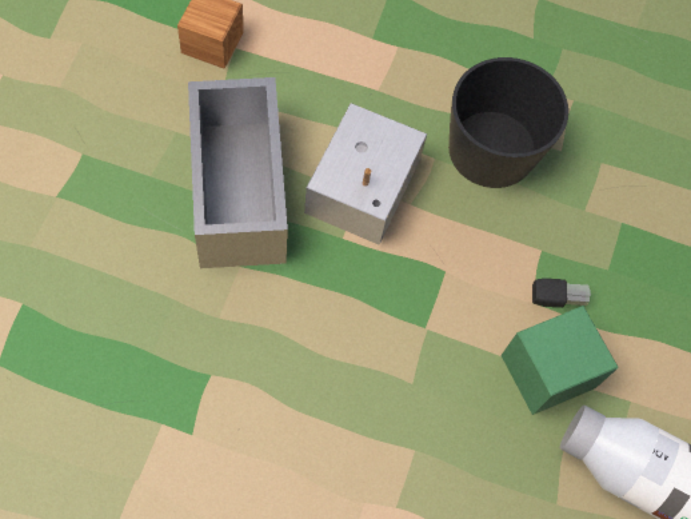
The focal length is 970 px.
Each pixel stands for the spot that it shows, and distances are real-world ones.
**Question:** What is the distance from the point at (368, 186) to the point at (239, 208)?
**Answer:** approximately 9 cm

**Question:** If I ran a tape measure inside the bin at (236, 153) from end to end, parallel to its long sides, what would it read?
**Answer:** approximately 10 cm

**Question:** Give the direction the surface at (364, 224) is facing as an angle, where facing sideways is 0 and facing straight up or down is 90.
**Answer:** approximately 0 deg

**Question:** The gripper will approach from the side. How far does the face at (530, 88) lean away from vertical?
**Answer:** approximately 7 deg

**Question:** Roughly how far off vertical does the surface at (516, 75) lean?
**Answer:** approximately 7 deg

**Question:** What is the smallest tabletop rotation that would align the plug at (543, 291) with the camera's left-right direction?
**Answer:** approximately 3 deg

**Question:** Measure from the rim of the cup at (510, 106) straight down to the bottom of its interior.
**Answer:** approximately 5 cm

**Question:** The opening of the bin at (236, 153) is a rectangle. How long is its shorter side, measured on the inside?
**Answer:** approximately 4 cm

